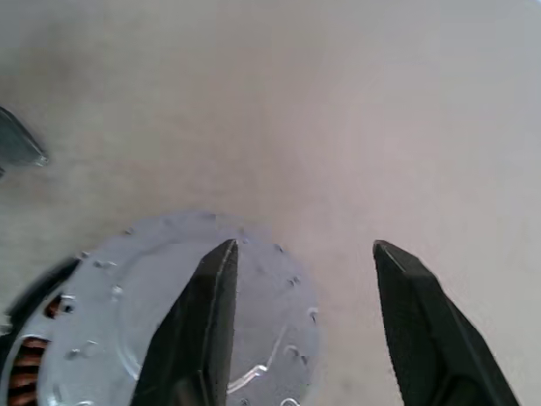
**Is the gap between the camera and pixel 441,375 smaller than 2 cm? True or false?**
false

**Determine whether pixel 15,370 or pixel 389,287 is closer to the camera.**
pixel 389,287

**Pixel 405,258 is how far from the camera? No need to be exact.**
9 cm

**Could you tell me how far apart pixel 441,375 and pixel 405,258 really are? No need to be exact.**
3 cm

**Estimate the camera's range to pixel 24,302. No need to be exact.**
14 cm

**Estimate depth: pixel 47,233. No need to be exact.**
17 cm

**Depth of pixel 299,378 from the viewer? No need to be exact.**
12 cm

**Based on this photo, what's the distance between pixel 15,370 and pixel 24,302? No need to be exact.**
3 cm

